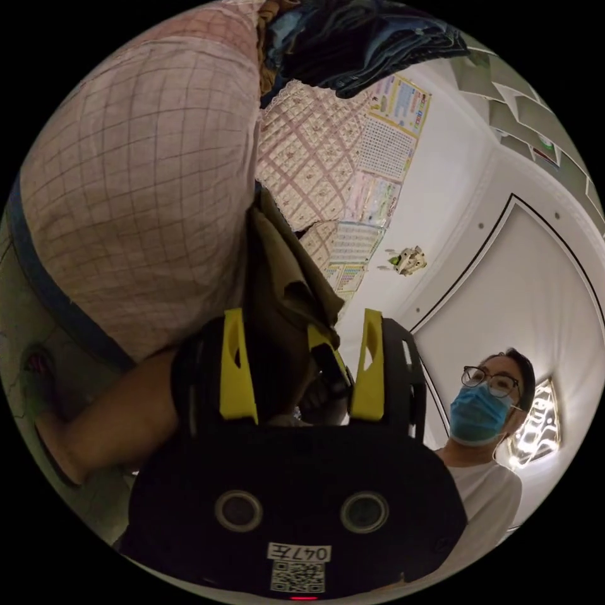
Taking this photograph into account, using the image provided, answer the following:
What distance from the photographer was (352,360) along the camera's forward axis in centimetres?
682.0

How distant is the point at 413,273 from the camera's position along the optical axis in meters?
4.741

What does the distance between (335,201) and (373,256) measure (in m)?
2.332

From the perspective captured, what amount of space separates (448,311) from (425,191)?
154.76 inches

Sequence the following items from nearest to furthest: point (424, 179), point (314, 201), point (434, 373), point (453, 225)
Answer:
point (314, 201) → point (424, 179) → point (453, 225) → point (434, 373)

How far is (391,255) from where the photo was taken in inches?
159.92

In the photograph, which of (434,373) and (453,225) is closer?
(453,225)

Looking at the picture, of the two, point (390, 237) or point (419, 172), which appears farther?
point (390, 237)

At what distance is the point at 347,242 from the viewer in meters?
3.586

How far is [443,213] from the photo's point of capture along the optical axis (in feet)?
10.508

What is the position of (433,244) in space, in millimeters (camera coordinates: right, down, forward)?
(3596, -1618, 3959)

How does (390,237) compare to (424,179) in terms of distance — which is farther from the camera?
(390,237)

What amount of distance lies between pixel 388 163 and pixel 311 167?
6.598 ft

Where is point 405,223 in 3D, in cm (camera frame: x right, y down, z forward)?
(230.3, -178.7, 339.4)

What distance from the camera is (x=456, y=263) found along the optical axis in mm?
4186

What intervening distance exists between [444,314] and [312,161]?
602.6cm

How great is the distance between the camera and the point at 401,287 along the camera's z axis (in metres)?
5.178

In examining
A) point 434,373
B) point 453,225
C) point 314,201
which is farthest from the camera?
point 434,373

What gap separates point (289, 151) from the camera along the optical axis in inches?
49.50

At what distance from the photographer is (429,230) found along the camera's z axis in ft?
11.780

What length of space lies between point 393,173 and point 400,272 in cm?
276.4

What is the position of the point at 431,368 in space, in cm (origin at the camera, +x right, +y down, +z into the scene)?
(472.9, 238.9, 523.1)

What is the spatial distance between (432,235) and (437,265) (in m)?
1.400
